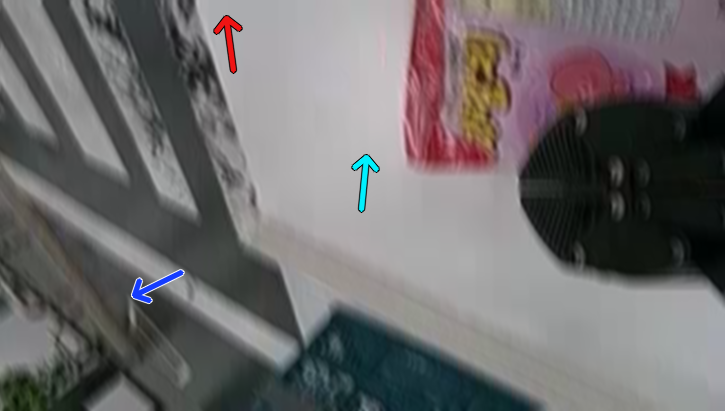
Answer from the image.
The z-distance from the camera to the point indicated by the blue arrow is 16.8 ft.
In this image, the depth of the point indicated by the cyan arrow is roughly 1.5 ft.
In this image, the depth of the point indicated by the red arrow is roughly 1.5 ft.
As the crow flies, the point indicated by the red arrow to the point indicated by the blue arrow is 17.4 ft.
